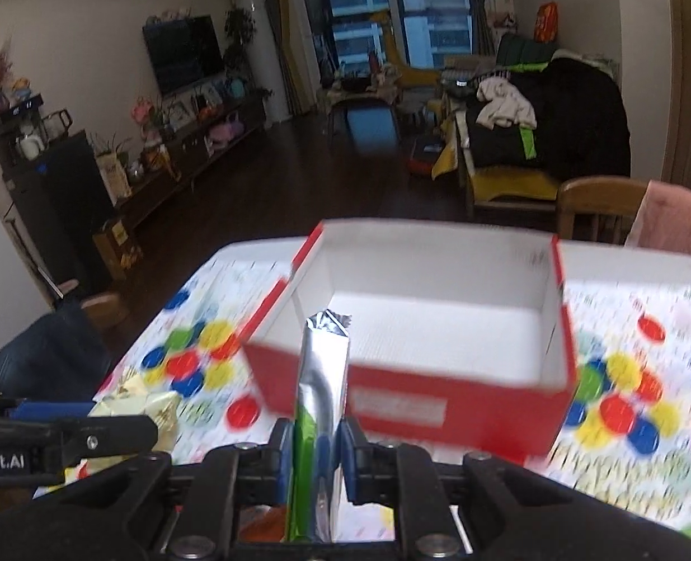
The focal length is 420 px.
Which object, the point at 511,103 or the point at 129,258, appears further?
the point at 129,258

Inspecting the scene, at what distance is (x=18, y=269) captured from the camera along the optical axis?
1.595 metres

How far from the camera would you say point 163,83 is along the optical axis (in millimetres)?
3087

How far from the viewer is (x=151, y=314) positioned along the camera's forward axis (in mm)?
1854

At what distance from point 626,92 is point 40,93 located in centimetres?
324.3

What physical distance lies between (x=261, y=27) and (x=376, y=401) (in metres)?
4.767

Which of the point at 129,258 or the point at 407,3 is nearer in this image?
the point at 129,258

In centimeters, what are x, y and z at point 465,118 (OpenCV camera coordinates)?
(55.6, -75.6, 177.2)

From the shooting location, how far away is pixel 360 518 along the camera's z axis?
11.98 inches

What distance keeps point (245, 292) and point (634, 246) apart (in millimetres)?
778

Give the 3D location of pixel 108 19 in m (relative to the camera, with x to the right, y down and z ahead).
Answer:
(-1.728, -2.076, 2.342)

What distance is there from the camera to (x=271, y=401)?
385 millimetres

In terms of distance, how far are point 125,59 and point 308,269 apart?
3.211 metres

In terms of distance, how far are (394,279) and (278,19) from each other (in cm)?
470.1

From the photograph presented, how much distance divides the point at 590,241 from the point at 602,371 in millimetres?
506

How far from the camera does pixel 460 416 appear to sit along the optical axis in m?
0.303

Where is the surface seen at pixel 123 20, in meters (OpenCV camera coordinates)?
(-1.681, -2.133, 2.488)

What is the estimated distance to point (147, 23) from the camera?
2.759 m

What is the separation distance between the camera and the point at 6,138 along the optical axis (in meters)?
1.661

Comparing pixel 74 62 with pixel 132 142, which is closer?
pixel 74 62

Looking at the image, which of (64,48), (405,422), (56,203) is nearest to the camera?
(405,422)

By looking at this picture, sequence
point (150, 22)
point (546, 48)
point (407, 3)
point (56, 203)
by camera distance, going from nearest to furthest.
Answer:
point (56, 203), point (546, 48), point (150, 22), point (407, 3)

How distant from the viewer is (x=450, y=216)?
2.171 metres
